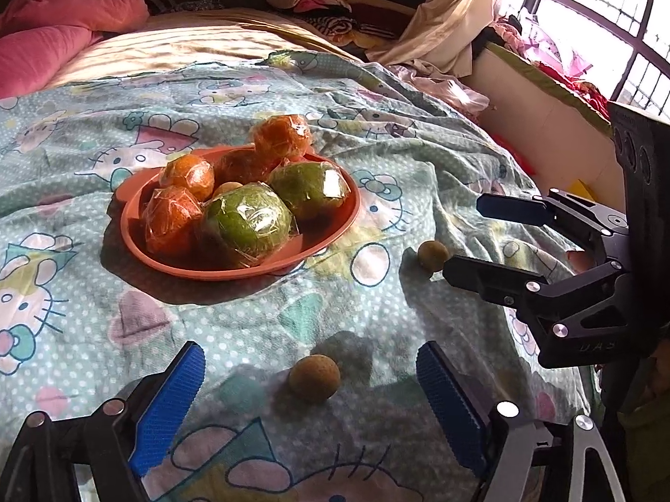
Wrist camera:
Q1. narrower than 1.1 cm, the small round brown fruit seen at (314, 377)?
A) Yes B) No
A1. B) No

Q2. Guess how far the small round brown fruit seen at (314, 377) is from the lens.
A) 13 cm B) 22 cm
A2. A) 13 cm

